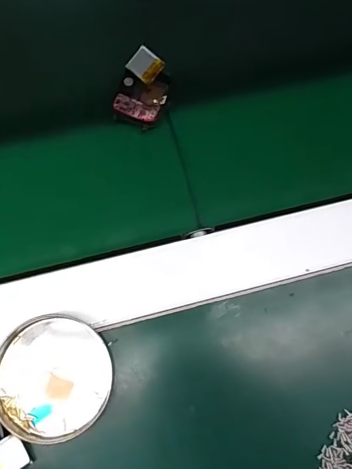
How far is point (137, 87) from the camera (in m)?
0.260
